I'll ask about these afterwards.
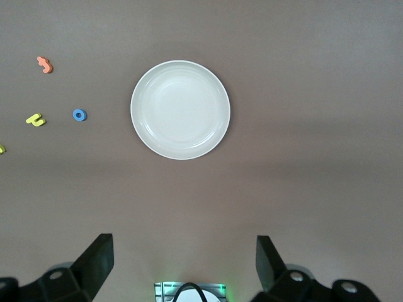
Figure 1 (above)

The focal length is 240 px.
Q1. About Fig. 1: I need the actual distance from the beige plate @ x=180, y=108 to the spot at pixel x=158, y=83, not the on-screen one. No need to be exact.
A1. 7cm

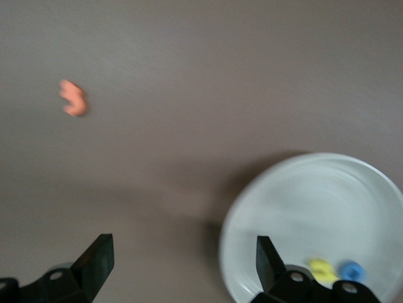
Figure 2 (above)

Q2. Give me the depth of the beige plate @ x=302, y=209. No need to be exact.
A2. 26cm

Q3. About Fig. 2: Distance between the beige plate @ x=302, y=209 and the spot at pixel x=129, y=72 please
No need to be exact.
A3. 23cm

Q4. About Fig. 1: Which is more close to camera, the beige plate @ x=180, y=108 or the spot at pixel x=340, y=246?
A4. the beige plate @ x=180, y=108

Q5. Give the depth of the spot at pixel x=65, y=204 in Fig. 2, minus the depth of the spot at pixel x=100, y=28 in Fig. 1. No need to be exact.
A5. -20cm

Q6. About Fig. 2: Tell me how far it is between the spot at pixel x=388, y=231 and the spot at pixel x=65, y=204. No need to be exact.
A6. 35cm

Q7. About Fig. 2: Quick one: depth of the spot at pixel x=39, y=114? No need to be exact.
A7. 24cm

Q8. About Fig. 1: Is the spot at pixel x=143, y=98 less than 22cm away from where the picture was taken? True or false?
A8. false

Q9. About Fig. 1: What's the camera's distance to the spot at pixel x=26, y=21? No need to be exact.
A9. 46cm

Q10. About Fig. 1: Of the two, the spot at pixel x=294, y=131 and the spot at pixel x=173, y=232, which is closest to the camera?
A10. the spot at pixel x=294, y=131

